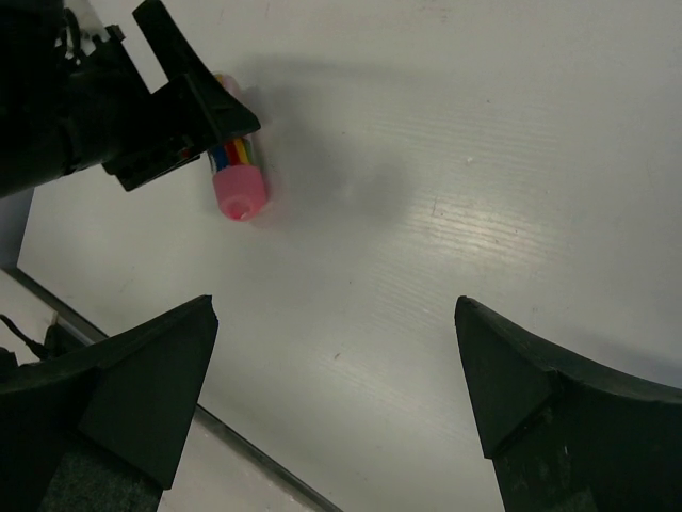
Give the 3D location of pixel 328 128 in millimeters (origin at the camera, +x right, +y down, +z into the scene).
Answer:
(-18, -104, 350)

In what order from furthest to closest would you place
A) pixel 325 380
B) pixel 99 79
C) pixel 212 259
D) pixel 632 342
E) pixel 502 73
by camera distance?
pixel 212 259
pixel 325 380
pixel 502 73
pixel 99 79
pixel 632 342

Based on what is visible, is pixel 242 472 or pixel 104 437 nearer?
pixel 104 437

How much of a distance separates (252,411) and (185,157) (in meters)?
0.221

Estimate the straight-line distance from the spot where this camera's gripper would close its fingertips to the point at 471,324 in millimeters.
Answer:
47

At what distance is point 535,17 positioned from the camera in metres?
0.274

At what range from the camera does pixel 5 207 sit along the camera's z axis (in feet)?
2.021

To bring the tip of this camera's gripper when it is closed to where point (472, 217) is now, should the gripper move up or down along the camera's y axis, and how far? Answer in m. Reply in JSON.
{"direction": "up", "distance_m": 0.043}

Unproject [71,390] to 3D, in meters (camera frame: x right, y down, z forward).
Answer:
(-0.049, 0.024, 0.073)

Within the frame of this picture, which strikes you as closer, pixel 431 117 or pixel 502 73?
pixel 502 73

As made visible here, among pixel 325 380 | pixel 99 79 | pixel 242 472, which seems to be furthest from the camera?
pixel 242 472

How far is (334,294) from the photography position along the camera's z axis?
33.4cm

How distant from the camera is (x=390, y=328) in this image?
1.010ft

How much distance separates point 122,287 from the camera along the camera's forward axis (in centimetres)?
47.6

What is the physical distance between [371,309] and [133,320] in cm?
29.6

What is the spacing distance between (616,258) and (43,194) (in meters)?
0.690

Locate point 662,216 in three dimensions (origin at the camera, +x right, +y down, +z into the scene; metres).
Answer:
(0.175, -0.021, 0.231)

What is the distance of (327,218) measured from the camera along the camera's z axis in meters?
0.343

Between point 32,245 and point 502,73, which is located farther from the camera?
point 32,245

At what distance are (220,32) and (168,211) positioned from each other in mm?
193

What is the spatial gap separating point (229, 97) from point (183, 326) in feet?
0.835

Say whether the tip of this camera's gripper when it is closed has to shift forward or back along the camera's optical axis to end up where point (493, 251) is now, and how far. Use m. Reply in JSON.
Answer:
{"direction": "forward", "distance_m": 0.126}

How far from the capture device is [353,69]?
342 millimetres

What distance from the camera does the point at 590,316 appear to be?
245 millimetres

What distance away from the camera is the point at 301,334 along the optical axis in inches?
13.67

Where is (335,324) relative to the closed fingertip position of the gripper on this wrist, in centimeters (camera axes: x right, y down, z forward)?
(-0.6, 3.8, 18.3)

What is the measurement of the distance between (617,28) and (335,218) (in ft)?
0.732
